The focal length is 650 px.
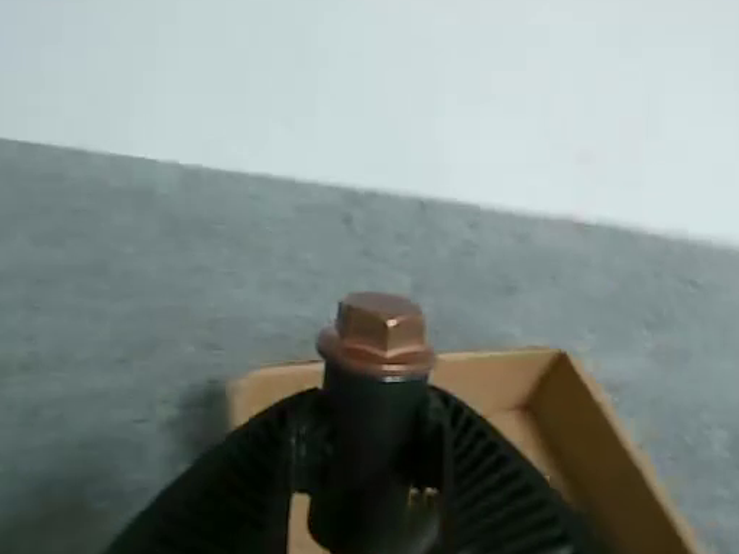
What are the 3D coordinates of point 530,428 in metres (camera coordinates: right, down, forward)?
(0.075, 0.071, 0.301)

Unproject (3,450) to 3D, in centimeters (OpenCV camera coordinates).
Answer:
(-13.6, 6.5, 25.0)

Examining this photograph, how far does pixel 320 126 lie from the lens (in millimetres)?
419

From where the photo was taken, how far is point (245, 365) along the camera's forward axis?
12.01 inches

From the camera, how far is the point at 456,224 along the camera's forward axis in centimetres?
44.1

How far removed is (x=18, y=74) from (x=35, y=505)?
0.266 m

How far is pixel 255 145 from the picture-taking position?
42.5cm

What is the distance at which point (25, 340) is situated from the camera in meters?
0.294

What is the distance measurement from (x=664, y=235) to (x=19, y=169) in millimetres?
438

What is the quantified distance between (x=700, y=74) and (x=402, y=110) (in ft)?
0.624

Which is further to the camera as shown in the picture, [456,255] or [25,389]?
[456,255]

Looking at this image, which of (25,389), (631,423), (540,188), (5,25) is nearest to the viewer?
(25,389)

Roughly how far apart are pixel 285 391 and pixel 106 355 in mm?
93

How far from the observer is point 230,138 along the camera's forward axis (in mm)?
421

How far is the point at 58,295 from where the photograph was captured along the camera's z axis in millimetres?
319

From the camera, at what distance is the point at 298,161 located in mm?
433

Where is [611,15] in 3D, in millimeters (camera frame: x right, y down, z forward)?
(143, -155, 381)

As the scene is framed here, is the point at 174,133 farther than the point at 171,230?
Yes

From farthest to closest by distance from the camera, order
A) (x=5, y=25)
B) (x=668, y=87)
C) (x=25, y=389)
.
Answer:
(x=668, y=87) → (x=5, y=25) → (x=25, y=389)

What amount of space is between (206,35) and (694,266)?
0.359 metres

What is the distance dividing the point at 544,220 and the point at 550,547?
40.4cm

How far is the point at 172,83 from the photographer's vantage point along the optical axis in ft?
1.304

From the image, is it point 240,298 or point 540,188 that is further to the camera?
point 540,188
